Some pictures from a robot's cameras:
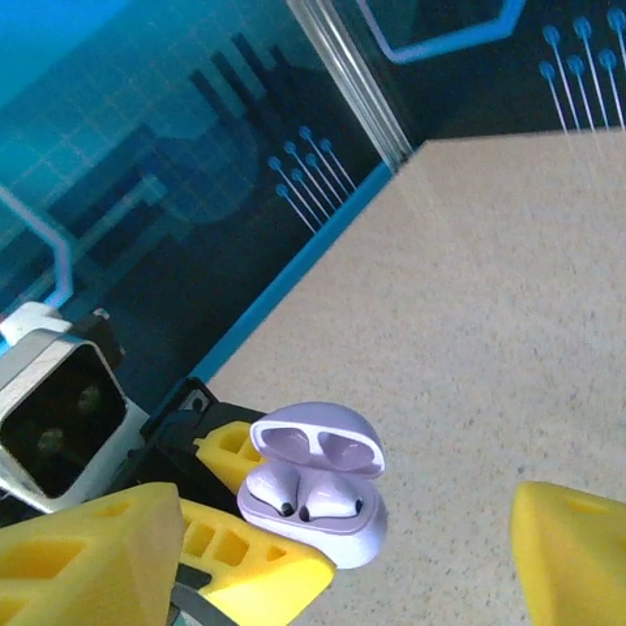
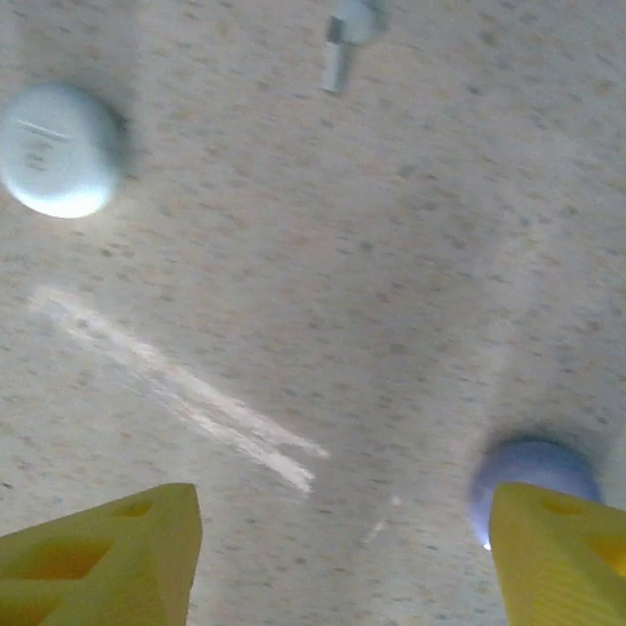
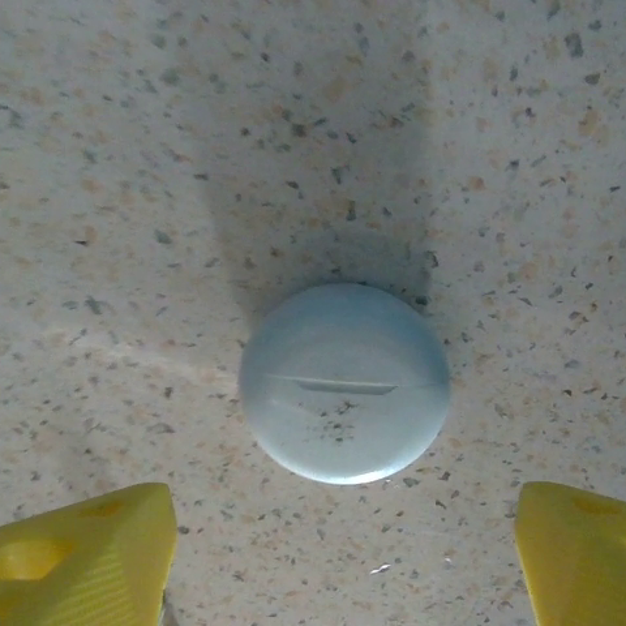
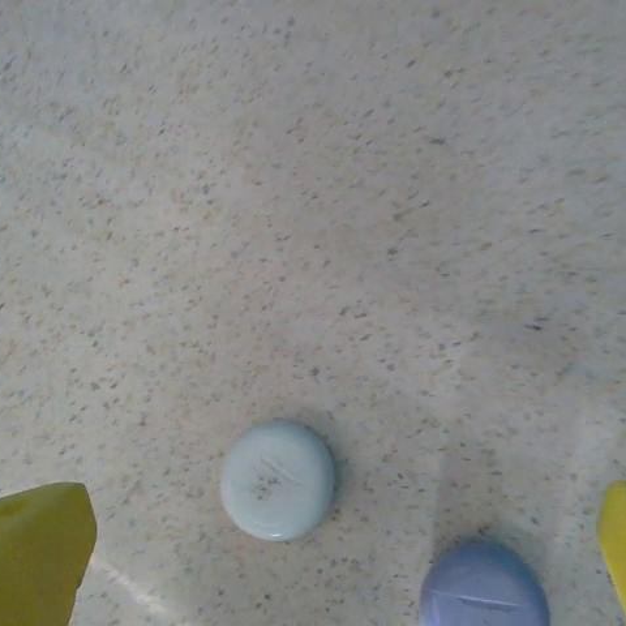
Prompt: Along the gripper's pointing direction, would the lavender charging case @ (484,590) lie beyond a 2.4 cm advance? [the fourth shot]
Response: yes

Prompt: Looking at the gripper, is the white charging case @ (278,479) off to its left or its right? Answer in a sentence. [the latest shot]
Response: The white charging case @ (278,479) lies to the gripper's left.

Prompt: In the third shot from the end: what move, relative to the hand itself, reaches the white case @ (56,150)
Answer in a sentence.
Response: The arm brings its fingertips to the white case @ (56,150) by translating the gripper 10.6 cm left, 4.5 cm up and 12.7 cm forward.

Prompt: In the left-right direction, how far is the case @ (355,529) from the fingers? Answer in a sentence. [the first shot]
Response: Measured left/right from the fingertips, the case @ (355,529) sits 0.4 cm right.

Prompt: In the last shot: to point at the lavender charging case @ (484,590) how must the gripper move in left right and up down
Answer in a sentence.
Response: You point straight at the lavender charging case @ (484,590) after moving 5.4 cm right and 10.5 cm down.

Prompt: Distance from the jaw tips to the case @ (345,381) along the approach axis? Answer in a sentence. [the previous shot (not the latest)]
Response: The remaining forward travel before the fingers are even with the case @ (345,381) is 2.4 cm.

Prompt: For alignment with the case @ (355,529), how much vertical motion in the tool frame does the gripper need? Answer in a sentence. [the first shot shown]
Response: According to the wrist camera, the case @ (355,529) sits relative to the claw's center line at 4.8 cm down.

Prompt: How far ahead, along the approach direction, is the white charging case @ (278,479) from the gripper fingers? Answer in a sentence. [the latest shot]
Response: Measured along the approach axis, the fingertips are short of the white charging case @ (278,479) by 9.2 cm.

